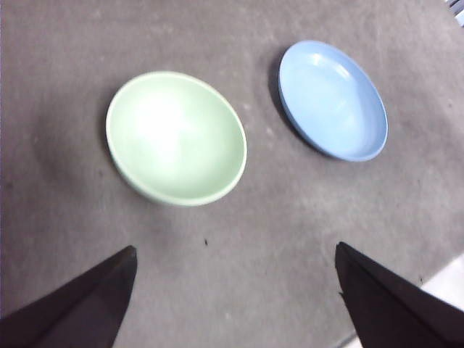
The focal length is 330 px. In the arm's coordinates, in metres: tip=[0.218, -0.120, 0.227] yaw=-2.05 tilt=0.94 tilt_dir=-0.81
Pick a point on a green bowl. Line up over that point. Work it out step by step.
Green bowl: at (177, 135)
Where the gripper would land: (143, 314)
Error right in the picture ≈ 0.009 m
Error up in the picture ≈ 0.180 m
Picture right, in the arm's axes = (cos(yaw), sin(yaw)) = (cos(-2.05), sin(-2.05)) = (-0.461, -0.887)
Picture up, in the arm's axes = (-sin(yaw), cos(yaw)) = (0.887, -0.461)
Move = error right × picture right + error up × picture up = 0.009 × (-0.461, -0.887) + 0.180 × (0.887, -0.461) = (0.156, -0.091) m
New position = tip + move = (0.218, -0.120) + (0.156, -0.091) = (0.374, -0.211) m
Length of the move = √(0.156² + (-0.091)²) = 0.181 m
Already lined up (within 0.02 m)? 0.181 ≥ 0.02, so no
